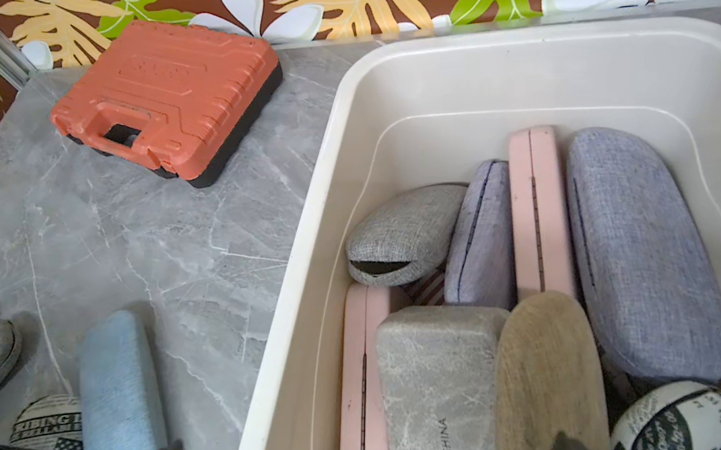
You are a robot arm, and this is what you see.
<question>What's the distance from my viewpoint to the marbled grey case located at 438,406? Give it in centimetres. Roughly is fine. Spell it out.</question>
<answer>twenty-three centimetres</answer>
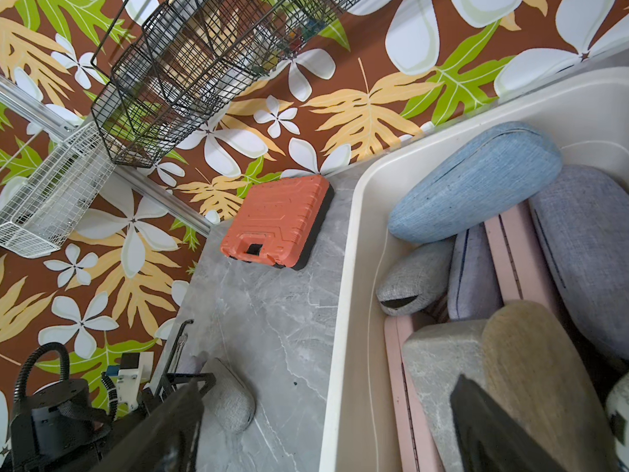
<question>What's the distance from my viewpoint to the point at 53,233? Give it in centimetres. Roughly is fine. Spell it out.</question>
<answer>fifty-five centimetres</answer>
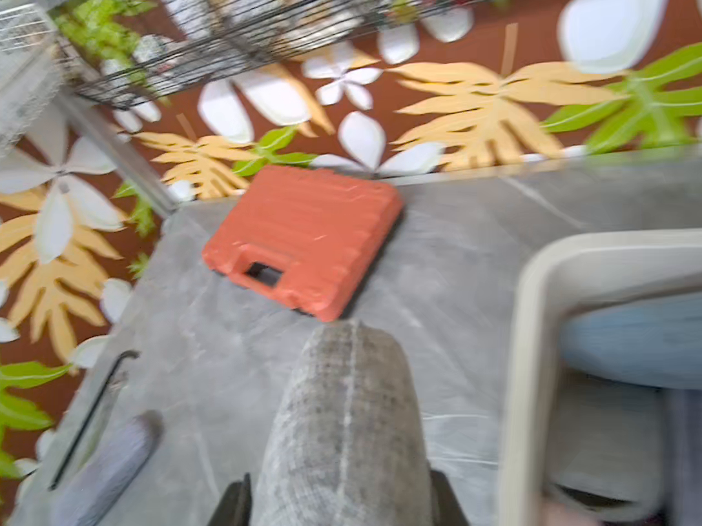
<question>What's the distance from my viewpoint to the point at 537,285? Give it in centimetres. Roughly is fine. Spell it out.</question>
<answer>twenty-nine centimetres</answer>
